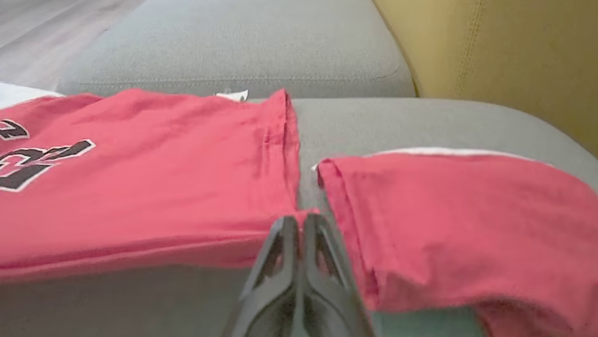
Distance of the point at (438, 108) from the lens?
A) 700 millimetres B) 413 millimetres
B
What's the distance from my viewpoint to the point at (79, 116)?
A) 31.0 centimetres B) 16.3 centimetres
A
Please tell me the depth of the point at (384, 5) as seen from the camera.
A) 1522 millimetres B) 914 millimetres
B
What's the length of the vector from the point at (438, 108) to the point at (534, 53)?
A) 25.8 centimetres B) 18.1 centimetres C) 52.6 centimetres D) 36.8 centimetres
B
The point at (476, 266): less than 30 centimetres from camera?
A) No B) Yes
B
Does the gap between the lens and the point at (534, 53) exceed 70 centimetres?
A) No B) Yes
A
